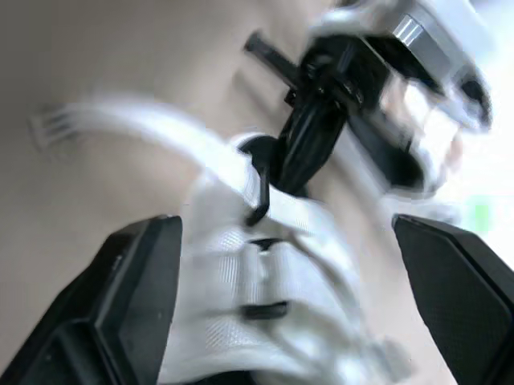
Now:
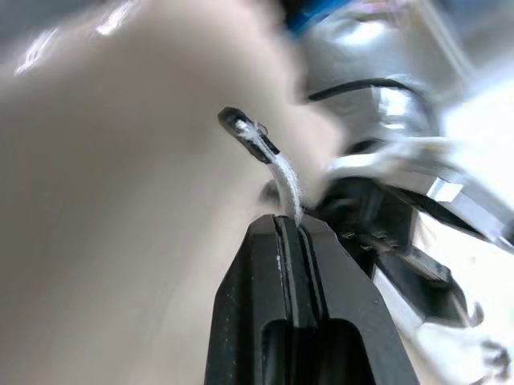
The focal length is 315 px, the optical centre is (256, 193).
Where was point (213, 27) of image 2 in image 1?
out of view
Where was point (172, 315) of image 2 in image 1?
[156, 149]
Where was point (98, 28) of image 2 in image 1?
out of view
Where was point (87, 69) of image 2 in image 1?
out of view
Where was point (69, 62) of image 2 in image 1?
out of view
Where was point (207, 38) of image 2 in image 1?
out of view
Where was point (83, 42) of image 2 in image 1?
out of view
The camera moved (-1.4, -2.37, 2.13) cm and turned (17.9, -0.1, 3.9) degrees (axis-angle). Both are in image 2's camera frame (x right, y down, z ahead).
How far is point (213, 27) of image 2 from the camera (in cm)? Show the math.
In image 1: out of view, so can't triangulate
Depth: about 28.5 cm
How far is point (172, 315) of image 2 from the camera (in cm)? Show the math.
In image 1: (156, 149)
Lens distortion: small
With the camera's turn undone = (156, 149) rotated by (-17.9, 0.1, -3.9) degrees = (156, 255)
Parallax in y = 255 - 315 = -60 px
Pixels from centre = 255 - 193 = 62 px
Depth = (focal length * move down - pixels from centre * move ahead) / parallax = (315 * (-2.37) - 62 * 2.13) / (-60) = (-746.55 - 132.06) / (-60) = -878.61 / (-60) = 14.6 cm
